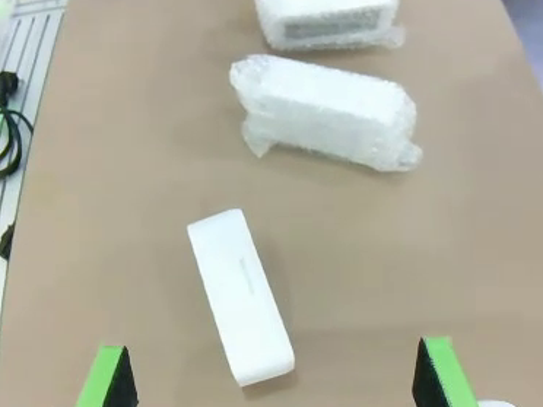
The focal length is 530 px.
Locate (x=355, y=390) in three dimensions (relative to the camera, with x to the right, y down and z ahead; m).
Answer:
(0.071, 0.157, 0.426)

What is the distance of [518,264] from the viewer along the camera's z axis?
47.4 cm

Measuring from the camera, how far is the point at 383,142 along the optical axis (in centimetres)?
48.1

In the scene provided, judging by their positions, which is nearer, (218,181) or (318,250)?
(318,250)

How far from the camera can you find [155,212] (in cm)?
51.4

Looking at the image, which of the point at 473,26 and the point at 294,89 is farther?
the point at 473,26

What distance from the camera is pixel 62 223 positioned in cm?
51.1

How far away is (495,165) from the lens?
0.528 metres

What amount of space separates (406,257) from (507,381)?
0.149 metres

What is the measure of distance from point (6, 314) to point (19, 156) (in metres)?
0.315

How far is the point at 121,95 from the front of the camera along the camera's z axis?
58.8cm

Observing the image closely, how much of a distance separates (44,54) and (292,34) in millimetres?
471

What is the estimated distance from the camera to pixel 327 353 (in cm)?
44.3

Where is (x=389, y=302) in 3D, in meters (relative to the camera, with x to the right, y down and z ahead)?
(0.105, 0.088, 0.463)

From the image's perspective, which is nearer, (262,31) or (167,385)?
(167,385)

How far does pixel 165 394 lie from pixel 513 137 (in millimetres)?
442

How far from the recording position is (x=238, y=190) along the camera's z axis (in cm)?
52.3

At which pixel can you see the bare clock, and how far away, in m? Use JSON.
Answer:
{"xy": [238, 296], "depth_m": 0.396}
